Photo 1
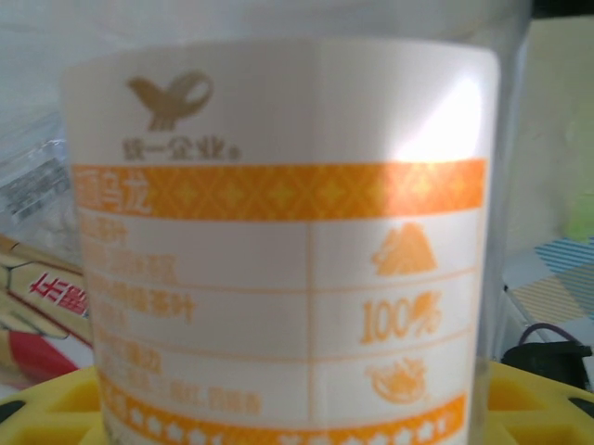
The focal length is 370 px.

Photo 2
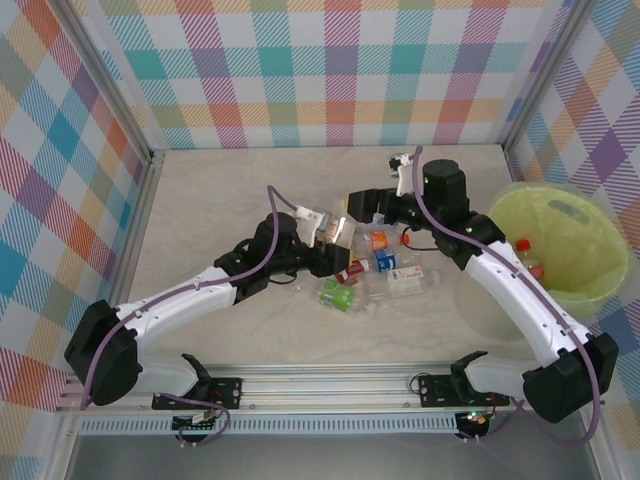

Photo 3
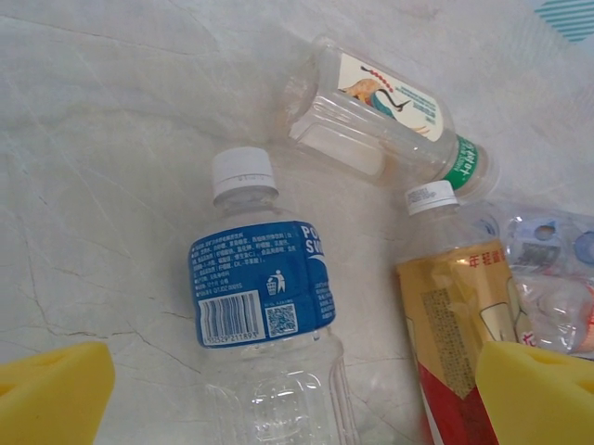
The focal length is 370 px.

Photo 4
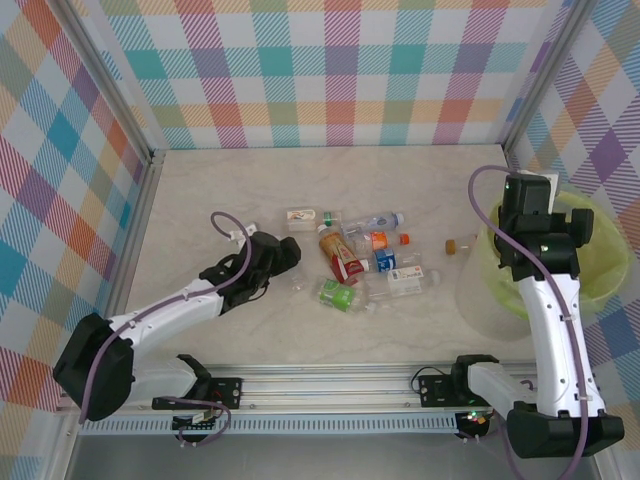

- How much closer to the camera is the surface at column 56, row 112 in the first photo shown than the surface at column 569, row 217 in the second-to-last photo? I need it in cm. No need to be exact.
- 5 centimetres.
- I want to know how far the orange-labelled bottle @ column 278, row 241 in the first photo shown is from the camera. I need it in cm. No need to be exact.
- 5 centimetres.
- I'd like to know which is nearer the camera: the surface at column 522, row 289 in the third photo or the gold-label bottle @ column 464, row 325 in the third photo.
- The gold-label bottle @ column 464, row 325 in the third photo.
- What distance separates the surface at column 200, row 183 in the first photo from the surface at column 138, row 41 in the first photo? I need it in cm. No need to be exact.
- 45 centimetres.
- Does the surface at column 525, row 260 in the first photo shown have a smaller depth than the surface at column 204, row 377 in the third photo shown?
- Nope.
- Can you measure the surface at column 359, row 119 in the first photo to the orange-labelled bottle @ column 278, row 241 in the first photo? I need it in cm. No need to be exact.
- 2 centimetres.
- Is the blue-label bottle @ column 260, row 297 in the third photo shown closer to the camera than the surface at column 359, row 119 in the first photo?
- Nope.
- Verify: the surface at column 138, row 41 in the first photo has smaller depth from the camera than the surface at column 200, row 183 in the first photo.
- Nope.
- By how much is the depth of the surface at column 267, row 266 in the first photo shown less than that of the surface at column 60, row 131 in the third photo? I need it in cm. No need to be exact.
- 13 centimetres.
